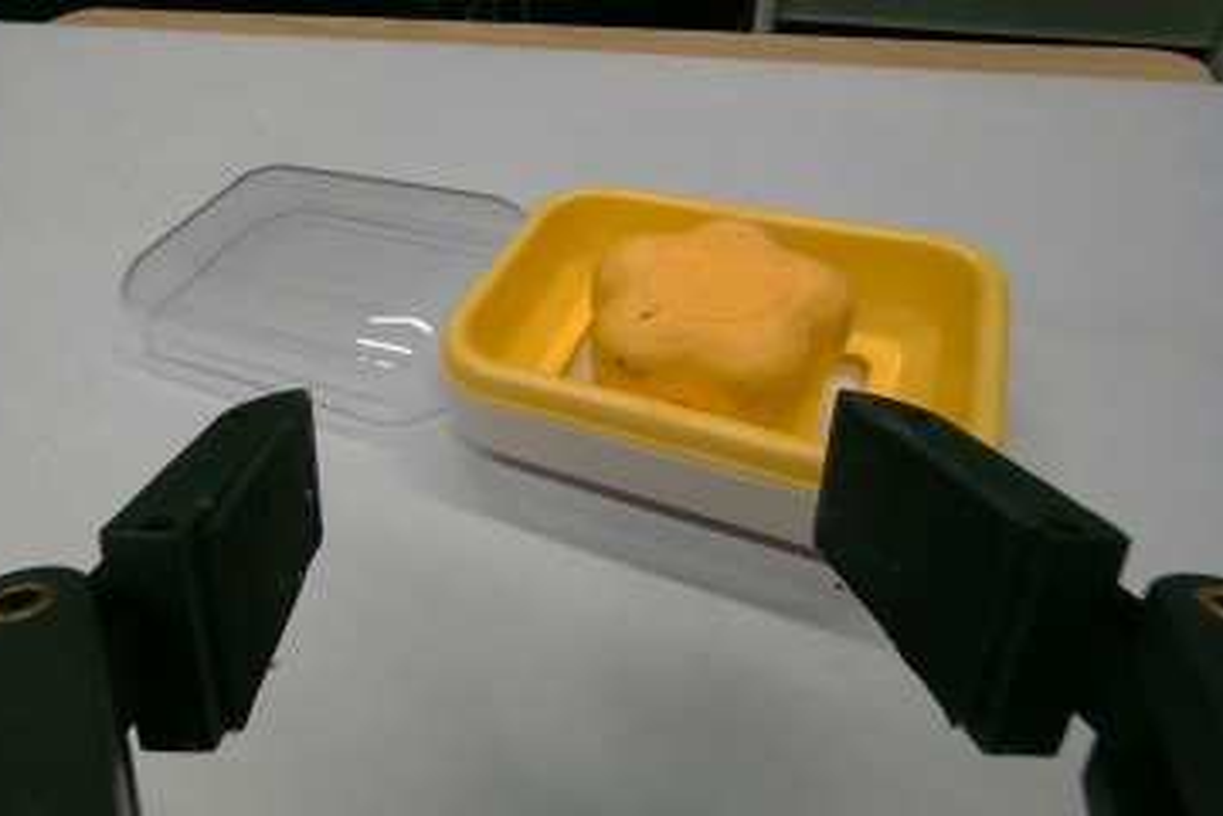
Is the width of the yellow soap under 90 mm? Return a boolean.
Answer: true
The yellow soap is where the lid needs to go. Does it have to move closer to the camera or farther from the camera?
Answer: closer
I need the lid at the yellow soap. Do I move it left or right in the picture?
Answer: right
